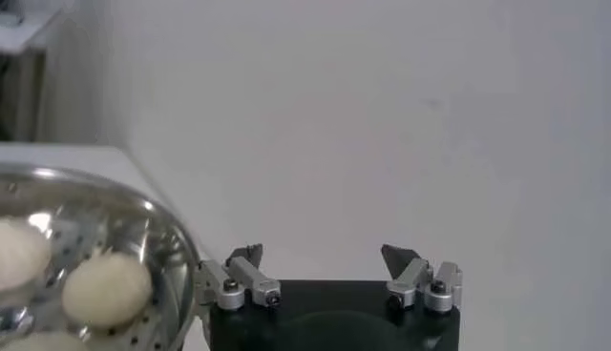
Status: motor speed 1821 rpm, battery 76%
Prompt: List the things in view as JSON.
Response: ["perforated metal tray", "white buns", "gripper", "pale background surface"]

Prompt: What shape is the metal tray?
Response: Round

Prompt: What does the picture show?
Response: A robot gripper is next to a shiny metal tray with holes that holds round white buns, in front of a plain pale background.

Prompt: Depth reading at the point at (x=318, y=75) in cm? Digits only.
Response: 46.2

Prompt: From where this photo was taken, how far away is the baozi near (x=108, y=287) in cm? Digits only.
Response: 31.6

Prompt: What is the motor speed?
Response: 1821 rpm

